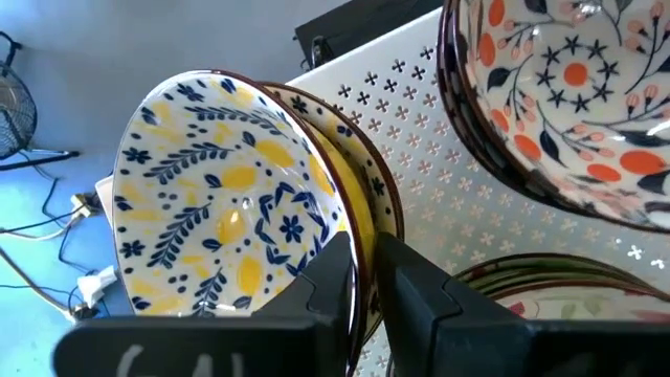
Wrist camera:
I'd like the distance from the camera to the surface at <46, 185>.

1294 millimeters

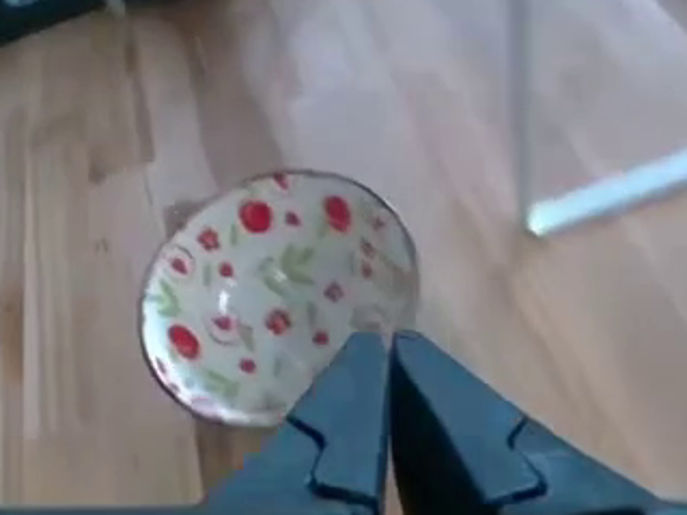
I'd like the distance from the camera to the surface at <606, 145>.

359 millimeters

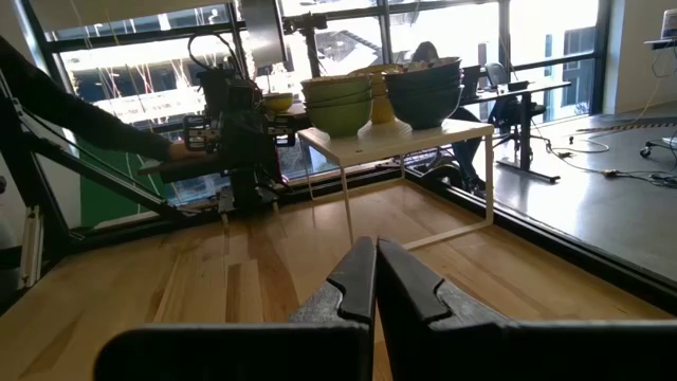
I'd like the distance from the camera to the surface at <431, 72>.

472 millimeters

